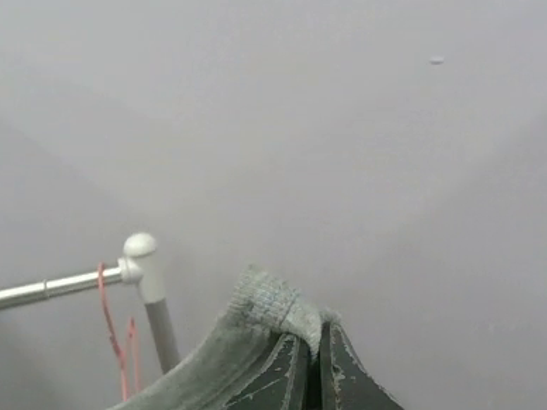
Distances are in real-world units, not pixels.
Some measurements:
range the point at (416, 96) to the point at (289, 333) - 51.6 cm
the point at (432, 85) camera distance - 59.3 cm
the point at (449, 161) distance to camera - 61.3 cm
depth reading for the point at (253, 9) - 61.4 cm
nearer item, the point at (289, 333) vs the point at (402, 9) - the point at (289, 333)
